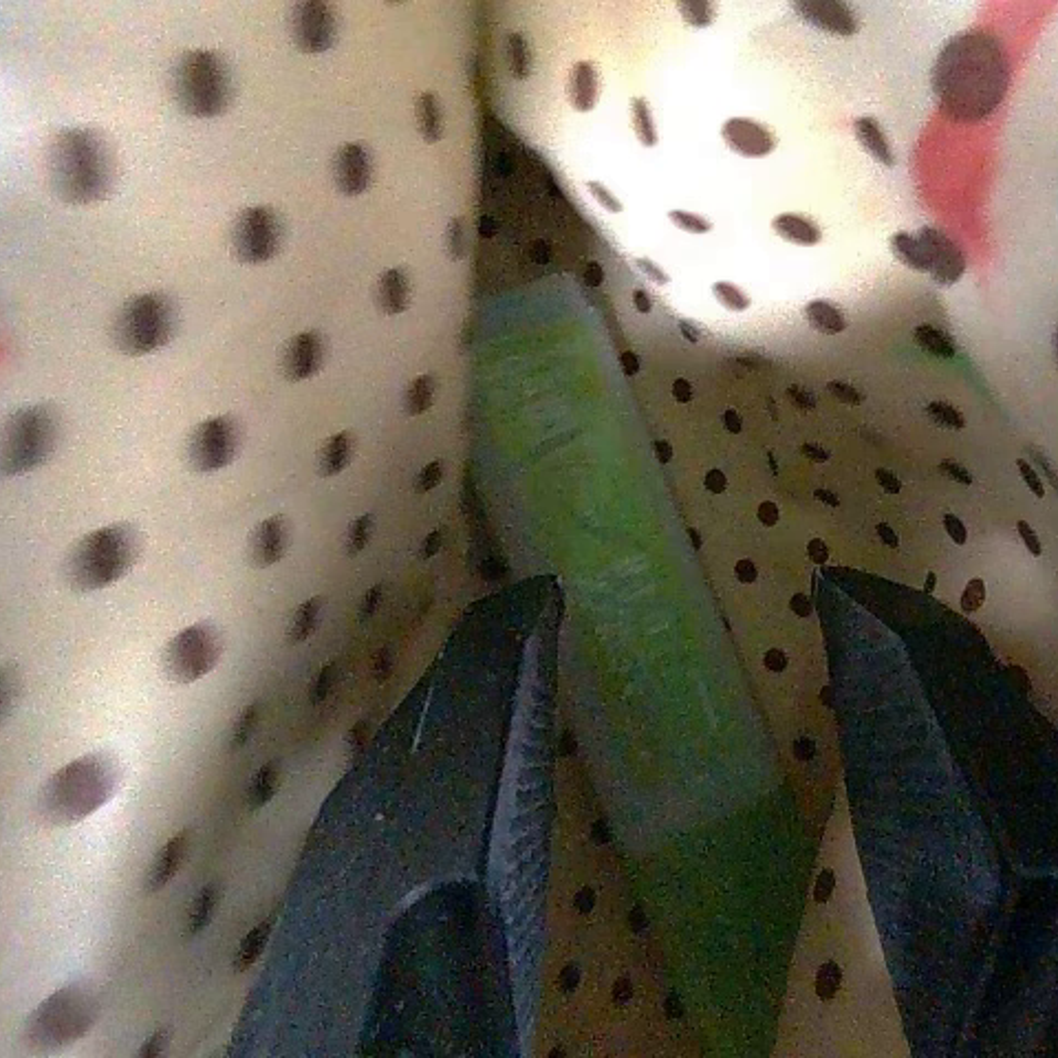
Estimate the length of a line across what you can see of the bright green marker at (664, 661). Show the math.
Actual span ~ 2.3 cm
Edges: (569, 698), (729, 637)
Span in pixels = sqrt((729 - 569)**2 + (698 - 637)**2) = 171 px
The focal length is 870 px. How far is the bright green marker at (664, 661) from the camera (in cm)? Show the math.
Distance from the camera = focal length * actual span / span in pixels = 870 * 2.3 / 171 = 11.7 cm
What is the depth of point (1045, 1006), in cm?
6.1
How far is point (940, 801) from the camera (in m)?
0.07
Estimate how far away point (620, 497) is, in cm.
11.3
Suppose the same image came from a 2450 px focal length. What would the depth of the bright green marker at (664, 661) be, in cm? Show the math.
Distance from the camera = focal length * actual span / span in pixels = 2450 * 2.3 / 171 = 33.0 cm
